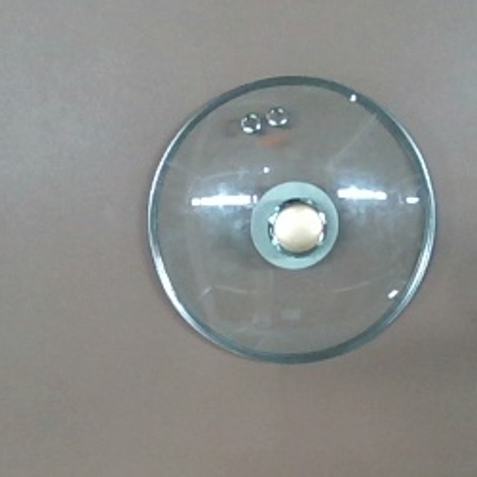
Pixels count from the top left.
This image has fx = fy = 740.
Query: Grasp planning: width of the lid @ <289, 196>? Tell me briefly.
Result: The estimated width of the lid @ <289, 196> is 9.5 inches.
